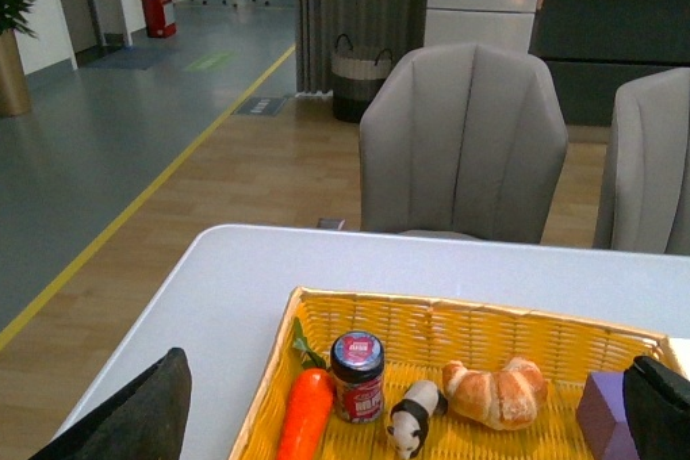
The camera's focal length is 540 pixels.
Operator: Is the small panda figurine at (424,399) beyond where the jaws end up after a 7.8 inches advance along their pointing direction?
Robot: Yes.
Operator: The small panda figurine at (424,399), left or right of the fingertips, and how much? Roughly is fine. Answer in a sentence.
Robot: It comes to 2 inches right.
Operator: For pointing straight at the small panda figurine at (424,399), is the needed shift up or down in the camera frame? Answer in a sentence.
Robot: It's down.
